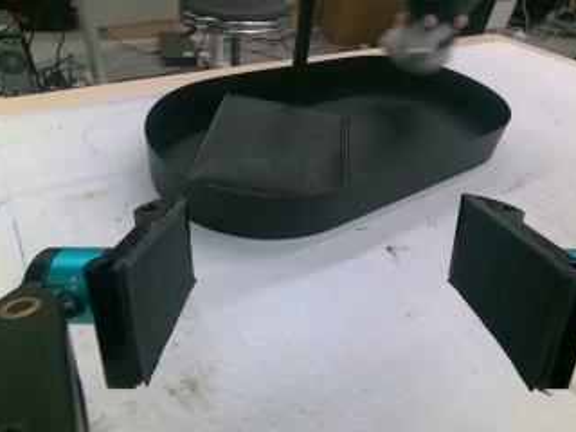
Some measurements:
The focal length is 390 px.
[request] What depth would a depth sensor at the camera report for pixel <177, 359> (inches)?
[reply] 6.3 inches.
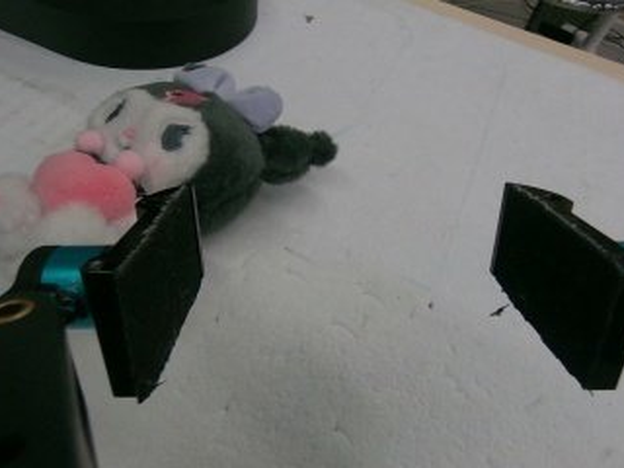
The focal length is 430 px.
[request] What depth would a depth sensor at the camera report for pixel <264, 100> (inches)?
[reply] 6.9 inches.
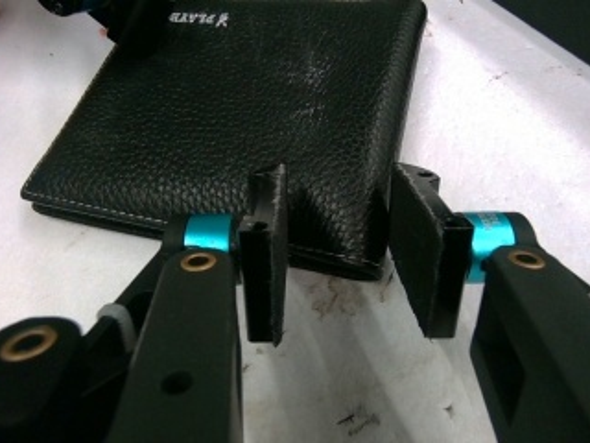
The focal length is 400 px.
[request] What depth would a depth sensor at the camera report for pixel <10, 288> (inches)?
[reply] 4.9 inches.
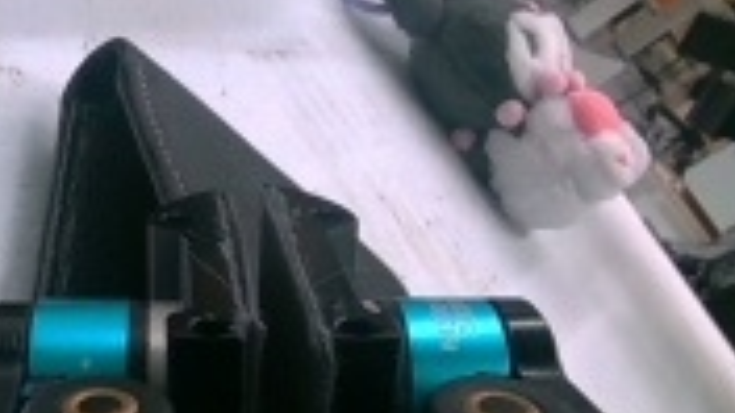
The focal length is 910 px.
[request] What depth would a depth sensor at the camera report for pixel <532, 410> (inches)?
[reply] 3.0 inches.
